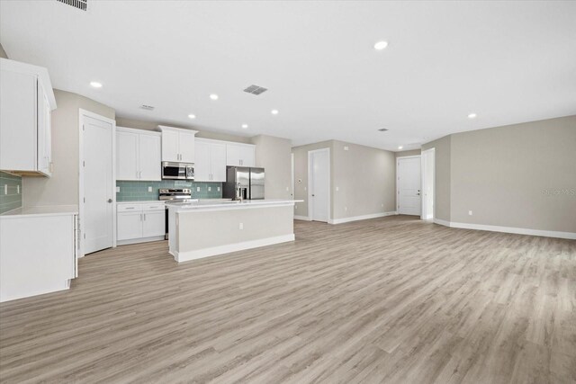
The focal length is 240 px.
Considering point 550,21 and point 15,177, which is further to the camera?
point 15,177

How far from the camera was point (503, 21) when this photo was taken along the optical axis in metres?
2.39

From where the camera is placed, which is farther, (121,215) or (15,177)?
(121,215)

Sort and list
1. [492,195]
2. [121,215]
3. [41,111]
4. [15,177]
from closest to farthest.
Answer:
[41,111] → [15,177] → [121,215] → [492,195]

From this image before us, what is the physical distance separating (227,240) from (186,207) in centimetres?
103

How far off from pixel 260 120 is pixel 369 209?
597 cm

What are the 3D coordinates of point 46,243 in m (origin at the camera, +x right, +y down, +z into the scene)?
(-2.78, 0.59, 2.75)

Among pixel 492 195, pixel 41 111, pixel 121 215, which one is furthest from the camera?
pixel 492 195

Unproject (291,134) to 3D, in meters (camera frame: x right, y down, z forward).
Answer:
(0.10, -1.78, 7.39)

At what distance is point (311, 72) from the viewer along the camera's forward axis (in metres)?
3.46

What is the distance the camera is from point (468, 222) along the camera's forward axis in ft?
23.1

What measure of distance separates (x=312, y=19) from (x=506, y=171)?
696cm

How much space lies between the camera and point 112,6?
2209mm

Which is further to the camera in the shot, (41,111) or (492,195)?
(492,195)

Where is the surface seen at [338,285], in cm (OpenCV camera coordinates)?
(63, 116, 297)

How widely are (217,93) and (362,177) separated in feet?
21.8

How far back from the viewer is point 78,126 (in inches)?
168

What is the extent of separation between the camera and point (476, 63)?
319 centimetres

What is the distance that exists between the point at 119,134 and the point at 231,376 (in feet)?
18.2

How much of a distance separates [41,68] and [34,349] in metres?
2.80

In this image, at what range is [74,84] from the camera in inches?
152

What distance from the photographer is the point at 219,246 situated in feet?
14.4

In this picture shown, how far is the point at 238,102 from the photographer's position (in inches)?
182
